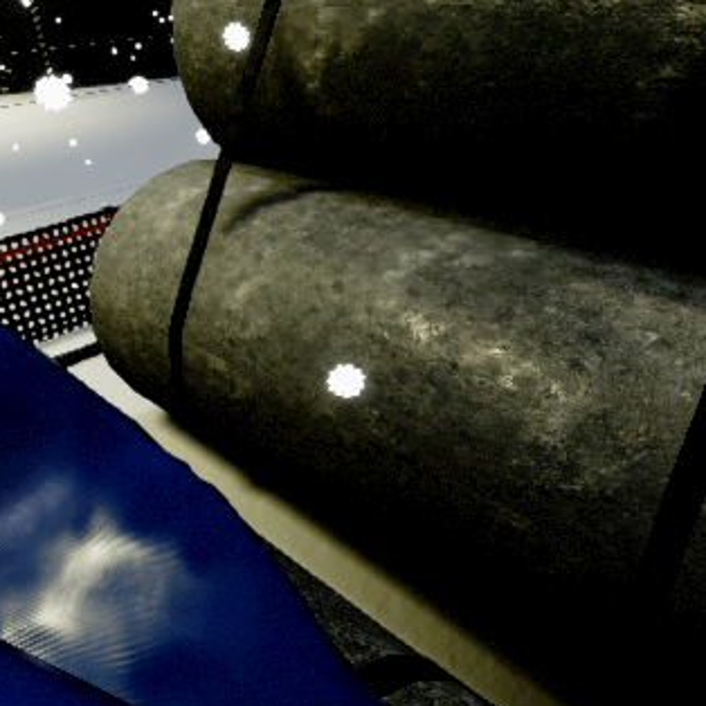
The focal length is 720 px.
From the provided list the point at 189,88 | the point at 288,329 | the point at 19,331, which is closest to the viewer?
the point at 288,329

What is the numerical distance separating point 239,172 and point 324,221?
1.29 metres

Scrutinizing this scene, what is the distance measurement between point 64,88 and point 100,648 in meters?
1.92

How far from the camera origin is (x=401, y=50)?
374cm

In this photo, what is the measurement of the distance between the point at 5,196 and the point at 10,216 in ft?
8.69

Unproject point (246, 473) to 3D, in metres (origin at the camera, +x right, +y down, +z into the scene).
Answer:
(-0.76, 0.87, 5.26)

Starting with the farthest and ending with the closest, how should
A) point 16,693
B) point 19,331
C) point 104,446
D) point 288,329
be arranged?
point 19,331 > point 288,329 > point 104,446 > point 16,693

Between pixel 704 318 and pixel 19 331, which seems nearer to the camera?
pixel 704 318

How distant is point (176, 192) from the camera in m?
5.10

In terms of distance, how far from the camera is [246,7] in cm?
455

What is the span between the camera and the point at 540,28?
3.15m

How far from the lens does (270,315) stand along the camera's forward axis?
156 inches

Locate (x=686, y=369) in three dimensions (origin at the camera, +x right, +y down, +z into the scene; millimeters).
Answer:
(1247, 62, 2619)

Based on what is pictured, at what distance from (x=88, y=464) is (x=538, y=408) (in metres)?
1.71

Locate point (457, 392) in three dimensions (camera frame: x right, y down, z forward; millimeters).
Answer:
(461, 171, 3107)

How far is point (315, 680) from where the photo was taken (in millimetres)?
1401

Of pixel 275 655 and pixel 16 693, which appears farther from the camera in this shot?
pixel 275 655

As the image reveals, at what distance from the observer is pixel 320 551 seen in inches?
176

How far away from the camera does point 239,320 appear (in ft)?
13.6

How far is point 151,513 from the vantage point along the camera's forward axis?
1.84 m

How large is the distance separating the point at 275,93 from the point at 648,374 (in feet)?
10.0

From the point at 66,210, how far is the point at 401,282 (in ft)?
30.0

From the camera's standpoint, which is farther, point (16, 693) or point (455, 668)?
point (455, 668)
